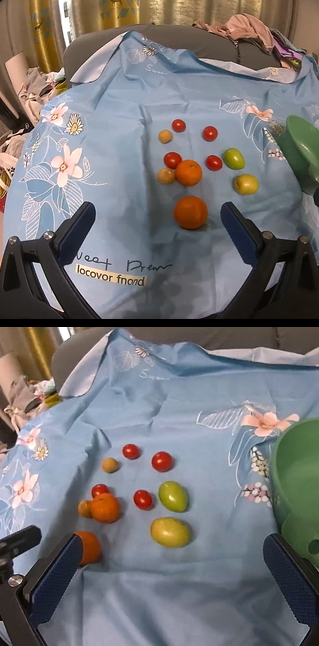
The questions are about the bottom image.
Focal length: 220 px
[request] Would a ruler show the yellow-green fruit at (171, 532) as wider than 3 inches? (yes/no)
[reply] no
[request] Depth estimate for the yellow-green fruit at (171, 532), please. A rough figure will do. Reply in plain English.
[reply] In this image, the depth of the yellow-green fruit at (171, 532) is roughly 9 inches.
